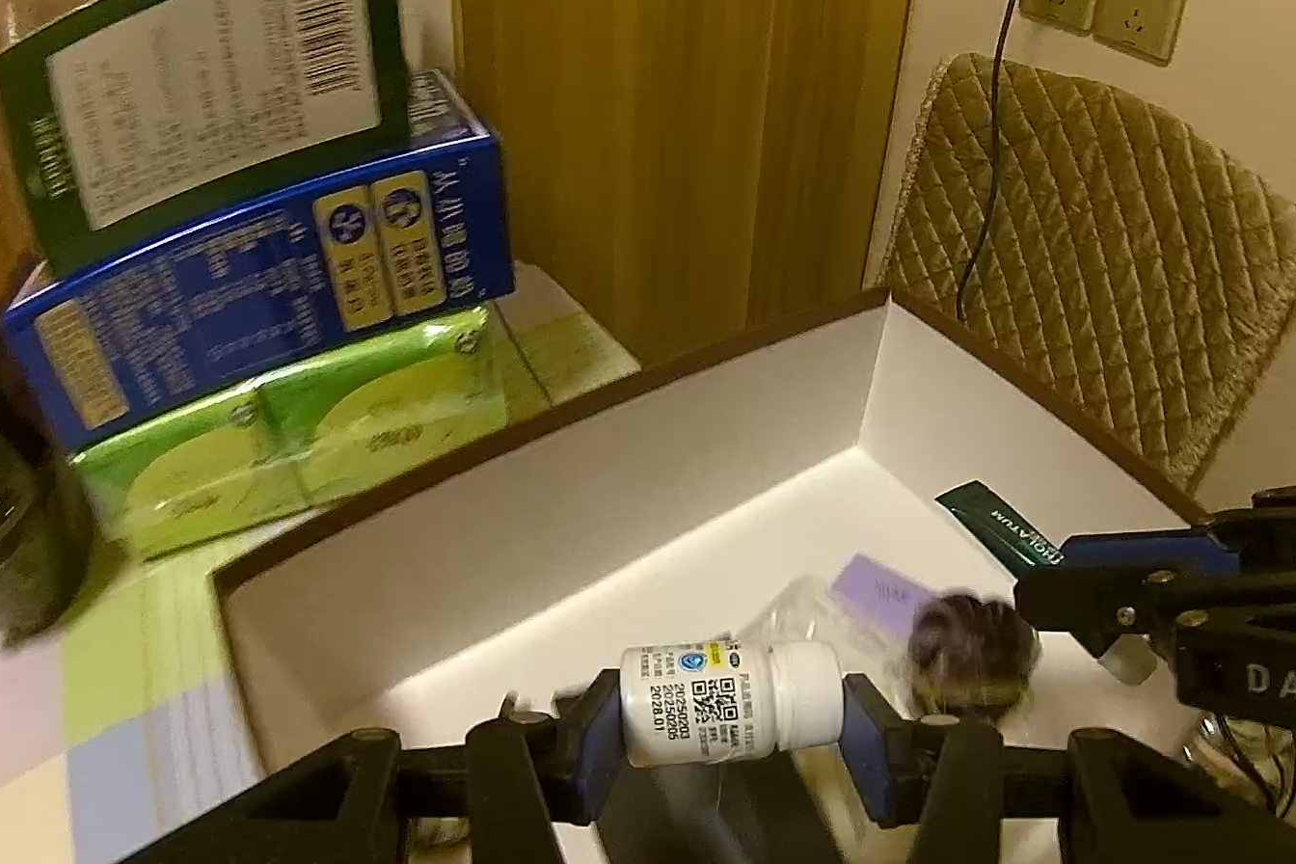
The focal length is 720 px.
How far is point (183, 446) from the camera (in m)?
0.298
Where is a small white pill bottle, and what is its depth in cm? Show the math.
Pixel: (721, 698)
Edges: (727, 639), (737, 759)
Span in pixels = sqrt((737 - 727)^2 + (759 - 639)^2) = 120 px
Real span ≈ 2.5 cm
Distance = focal length * real span / span in pixels = 720 * 2.5 / 120 = 15.0 cm
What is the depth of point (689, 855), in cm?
22.6
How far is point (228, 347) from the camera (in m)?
0.287
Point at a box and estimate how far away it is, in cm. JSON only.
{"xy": [287, 276], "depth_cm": 28.3}
